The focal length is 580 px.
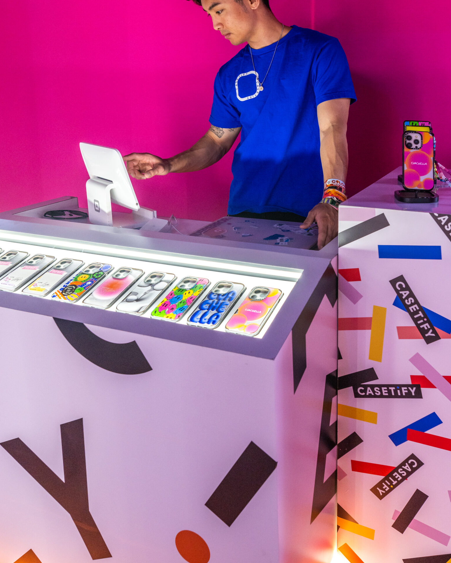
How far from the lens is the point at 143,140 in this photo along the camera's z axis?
2994 mm

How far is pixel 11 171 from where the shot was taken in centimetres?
351

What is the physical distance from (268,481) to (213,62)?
81.2 inches

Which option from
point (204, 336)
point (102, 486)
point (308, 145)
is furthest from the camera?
point (308, 145)

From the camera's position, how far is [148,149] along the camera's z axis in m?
3.01

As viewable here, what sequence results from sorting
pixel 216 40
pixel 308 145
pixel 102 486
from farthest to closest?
pixel 216 40, pixel 308 145, pixel 102 486

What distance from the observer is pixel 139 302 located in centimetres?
138

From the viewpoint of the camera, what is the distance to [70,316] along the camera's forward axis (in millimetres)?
1341

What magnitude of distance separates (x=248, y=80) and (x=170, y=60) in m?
0.81

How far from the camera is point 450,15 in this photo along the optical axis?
209 cm

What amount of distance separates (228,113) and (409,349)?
1.26 m

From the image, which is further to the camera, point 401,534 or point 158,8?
point 158,8

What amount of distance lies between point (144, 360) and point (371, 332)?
1.98 feet

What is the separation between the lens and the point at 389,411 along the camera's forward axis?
1.54 meters

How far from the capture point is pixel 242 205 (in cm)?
230

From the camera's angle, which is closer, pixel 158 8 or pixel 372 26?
pixel 372 26

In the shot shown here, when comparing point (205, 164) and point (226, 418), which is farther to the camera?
point (205, 164)

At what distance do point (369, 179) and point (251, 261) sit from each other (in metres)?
1.21

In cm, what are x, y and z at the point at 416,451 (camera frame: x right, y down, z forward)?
(50, 45, 153)

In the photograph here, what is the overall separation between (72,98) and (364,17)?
1645 mm

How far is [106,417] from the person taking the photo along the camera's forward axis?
1.39m

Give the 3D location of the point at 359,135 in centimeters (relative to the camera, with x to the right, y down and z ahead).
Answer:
(56, -61, 239)

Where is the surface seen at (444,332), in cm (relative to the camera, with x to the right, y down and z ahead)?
(53, 12, 142)
